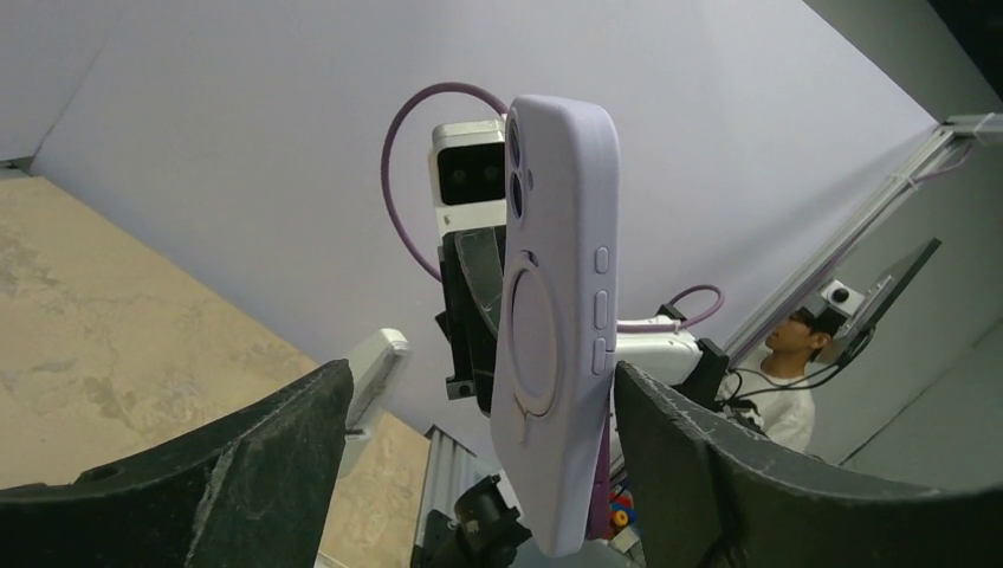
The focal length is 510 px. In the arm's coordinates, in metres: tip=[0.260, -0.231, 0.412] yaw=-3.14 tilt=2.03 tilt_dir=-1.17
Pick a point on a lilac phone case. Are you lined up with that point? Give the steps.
Lilac phone case: pixel (550, 343)
Going straight down, the gripper lands at: (482, 371)
Gap right in the picture ≈ 0.010 m
Gap up in the picture ≈ -0.001 m
Picture right, in the arm's axes = (cos(yaw), sin(yaw)) = (cos(-3.14), sin(-3.14)) = (-1.000, -0.002)
Picture up, in the arm's axes = (-sin(yaw), cos(yaw)) = (0.002, -1.000)
Move = gap right × picture right + gap up × picture up = 0.010 × (-1.000, -0.002) + (-0.001) × (0.002, -1.000) = (-0.010, 0.001) m
Target = tip + move = (0.260, -0.231) + (-0.010, 0.001) = (0.250, -0.230) m
Distance to move = √((-0.010)² + 0.001²) = 0.010 m
Lined up (within 0.02 m)? 0.010 < 0.02, so yes
